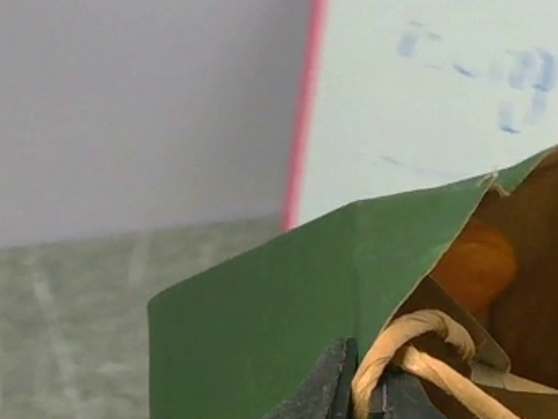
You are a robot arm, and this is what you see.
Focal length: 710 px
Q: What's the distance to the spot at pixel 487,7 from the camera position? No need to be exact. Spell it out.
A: four hundred eighty-seven millimetres
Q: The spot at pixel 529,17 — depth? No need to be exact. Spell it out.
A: four hundred eighty-nine millimetres
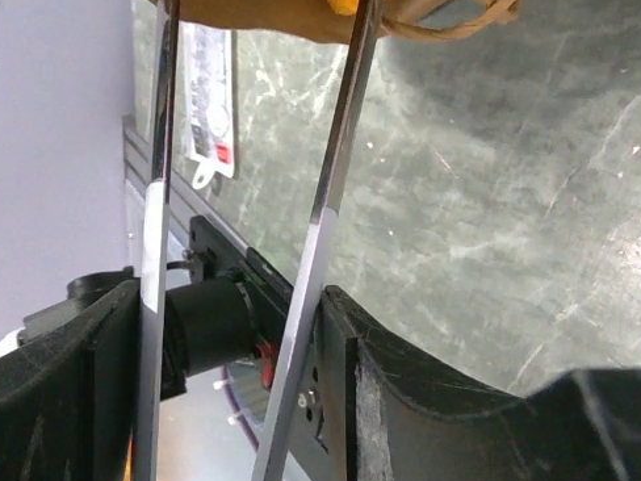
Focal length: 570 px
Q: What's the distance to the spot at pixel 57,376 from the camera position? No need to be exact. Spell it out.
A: eighty-one millimetres
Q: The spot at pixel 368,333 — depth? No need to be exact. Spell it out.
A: one hundred seven millimetres
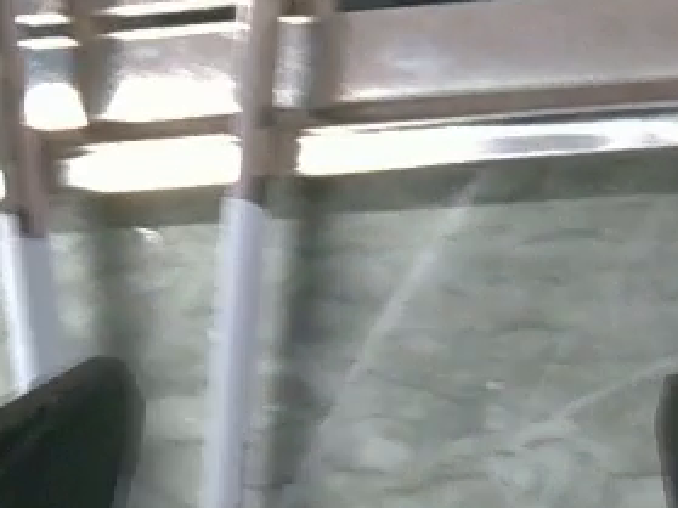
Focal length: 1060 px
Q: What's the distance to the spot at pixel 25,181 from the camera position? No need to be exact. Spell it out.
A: two hundred thirty-nine millimetres
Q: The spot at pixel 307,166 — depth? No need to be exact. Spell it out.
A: two hundred twenty-one millimetres
